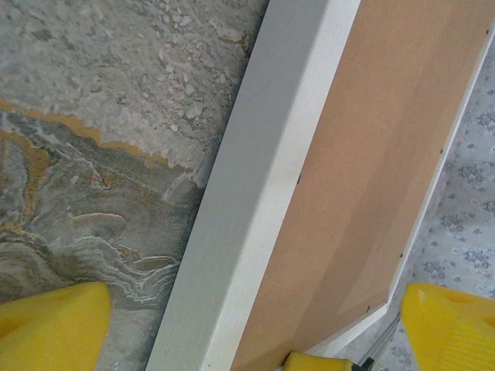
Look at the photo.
[request] Q: fingertip offset to the moulding in gripper frame?
Options: 0.0 cm right, 3.2 cm down and 2.0 cm forward | 0.0 cm right, 3.2 cm up and 2.0 cm forward
[reply] 0.0 cm right, 3.2 cm up and 2.0 cm forward
